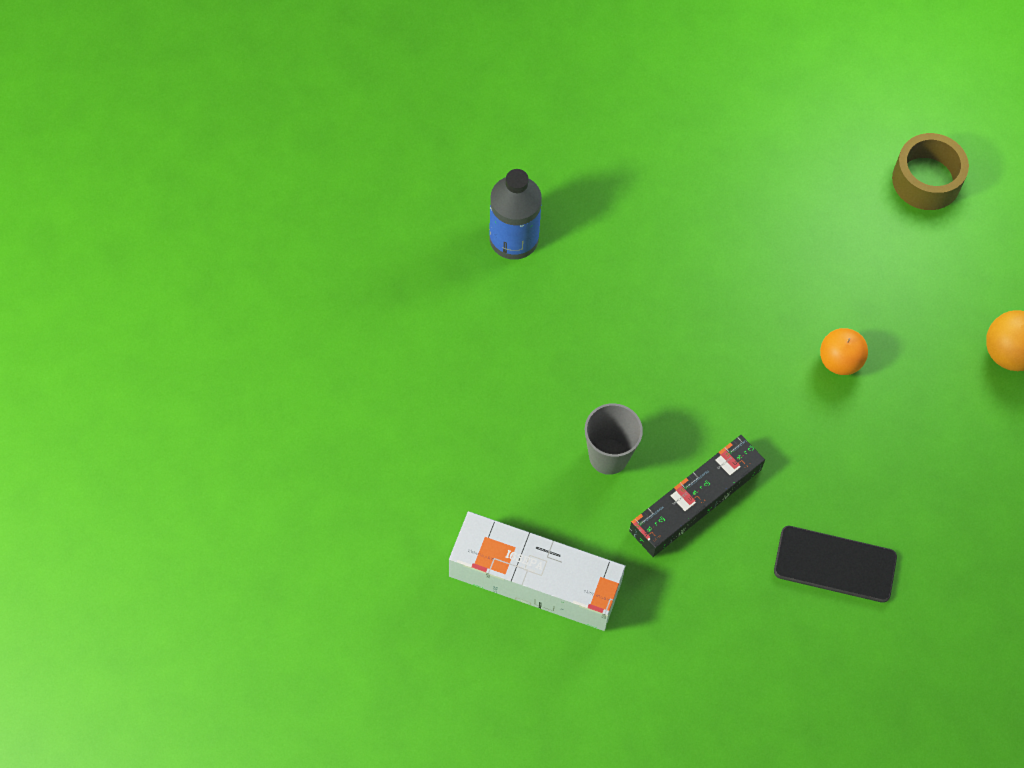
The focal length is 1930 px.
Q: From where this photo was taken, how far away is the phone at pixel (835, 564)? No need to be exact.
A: 2.5 meters
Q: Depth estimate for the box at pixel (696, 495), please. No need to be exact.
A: 2.5 meters
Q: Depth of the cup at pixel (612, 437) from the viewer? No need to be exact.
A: 2.6 meters
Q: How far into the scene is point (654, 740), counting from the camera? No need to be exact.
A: 2.4 meters
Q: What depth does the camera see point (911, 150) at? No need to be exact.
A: 2.7 meters
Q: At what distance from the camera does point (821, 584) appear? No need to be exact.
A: 2.5 meters
